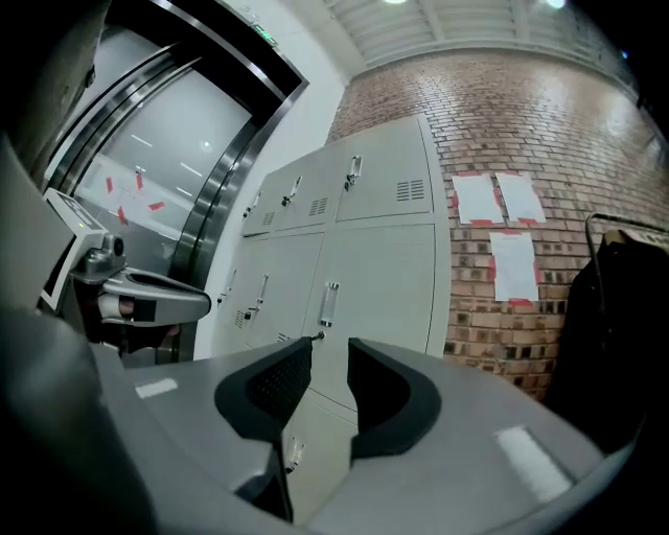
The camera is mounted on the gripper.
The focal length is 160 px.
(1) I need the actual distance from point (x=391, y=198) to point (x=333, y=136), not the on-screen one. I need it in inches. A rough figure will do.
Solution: 61 inches
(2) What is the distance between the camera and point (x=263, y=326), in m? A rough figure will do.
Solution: 0.49 metres
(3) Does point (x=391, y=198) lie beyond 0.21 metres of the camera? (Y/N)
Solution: Y
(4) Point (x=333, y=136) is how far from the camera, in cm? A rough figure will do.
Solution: 140 centimetres
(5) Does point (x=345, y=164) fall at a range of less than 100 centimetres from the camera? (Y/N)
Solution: Y
